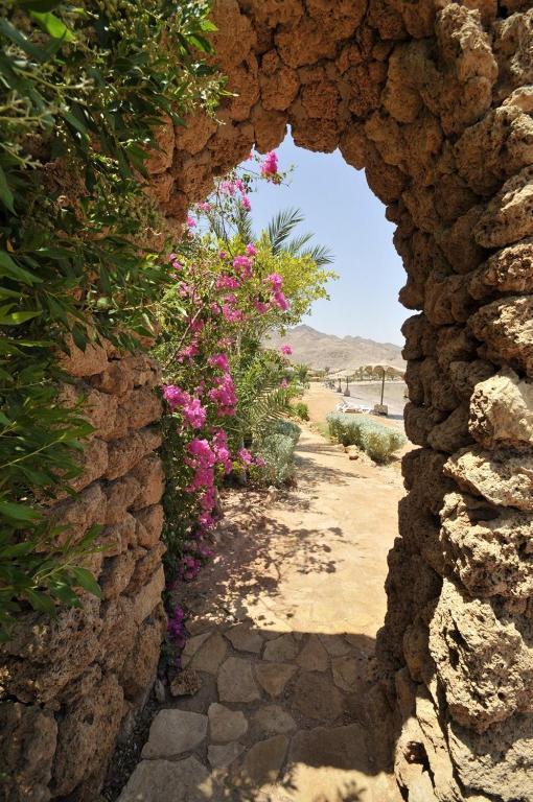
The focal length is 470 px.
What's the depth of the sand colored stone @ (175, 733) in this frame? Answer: About 1.83 m.
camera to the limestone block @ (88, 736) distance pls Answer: About 1.52 m.
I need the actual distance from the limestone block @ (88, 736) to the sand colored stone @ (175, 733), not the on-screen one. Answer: About 0.44 m.
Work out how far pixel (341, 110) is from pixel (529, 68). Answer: About 0.72 m.
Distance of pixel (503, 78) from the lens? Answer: About 1.50 m.
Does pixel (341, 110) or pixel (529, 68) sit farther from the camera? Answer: Pixel (341, 110).
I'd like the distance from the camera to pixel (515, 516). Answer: About 1.42 m.
